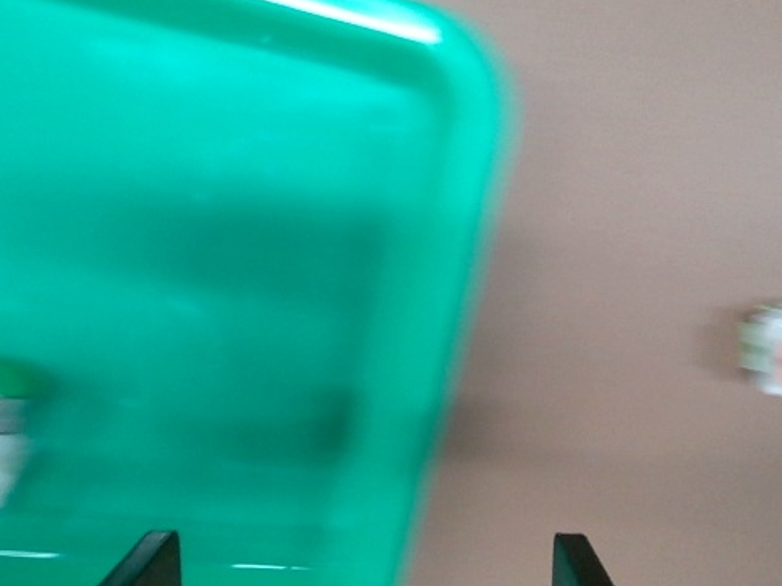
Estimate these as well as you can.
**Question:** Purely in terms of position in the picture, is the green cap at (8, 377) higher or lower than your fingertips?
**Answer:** The green cap at (8, 377) is higher in the picture.

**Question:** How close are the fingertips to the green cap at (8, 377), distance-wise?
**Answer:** I'd put it at 16.6 centimeters.

